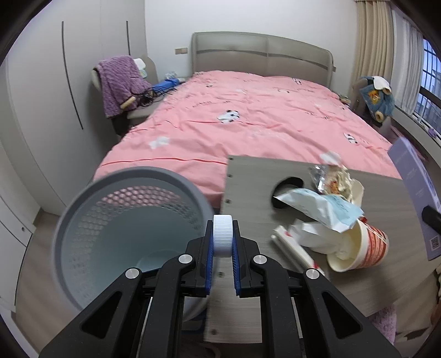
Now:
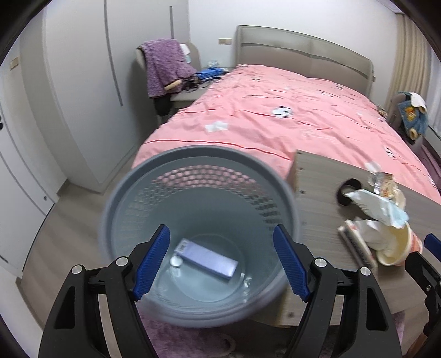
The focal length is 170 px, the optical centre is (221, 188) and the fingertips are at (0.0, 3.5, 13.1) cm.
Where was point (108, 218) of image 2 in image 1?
[56, 250]
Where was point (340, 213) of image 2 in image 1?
[274, 218]
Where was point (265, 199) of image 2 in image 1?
[191, 213]
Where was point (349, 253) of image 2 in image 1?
[287, 263]
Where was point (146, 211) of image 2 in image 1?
[93, 235]
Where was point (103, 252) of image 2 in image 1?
[56, 285]
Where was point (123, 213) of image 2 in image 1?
[71, 241]
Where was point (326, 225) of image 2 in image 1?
[255, 235]
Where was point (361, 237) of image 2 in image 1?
[299, 244]
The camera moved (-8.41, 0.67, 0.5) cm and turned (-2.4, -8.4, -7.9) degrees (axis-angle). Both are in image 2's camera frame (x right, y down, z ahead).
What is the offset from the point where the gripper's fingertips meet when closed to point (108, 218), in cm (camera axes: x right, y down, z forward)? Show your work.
In image 1: (56, 250)
Lens distortion: too large to triangulate
Depth by eye: about 18.7 cm
Right of the camera: about -15.0 cm
Down from the camera: about 4.0 cm
From the fingertips = (right, down, depth) - fingertips = (-15.0, 4.0, 18.7) - (0.0, 3.5, 13.1) = (-15.0, 0.5, 5.6) cm
Between the fingers? no
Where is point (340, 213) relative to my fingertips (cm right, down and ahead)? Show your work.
In image 1: (274, 218)
Lens distortion: too large to triangulate
Depth by eye: about 22.1 cm
Right of the camera: about 19.0 cm
Down from the camera: about 4.1 cm
From the fingertips = (right, down, depth) - fingertips = (19.0, 4.1, 22.1) - (0.0, 3.5, 13.1) = (19.0, 0.6, 9.0) cm
Between the fingers? no
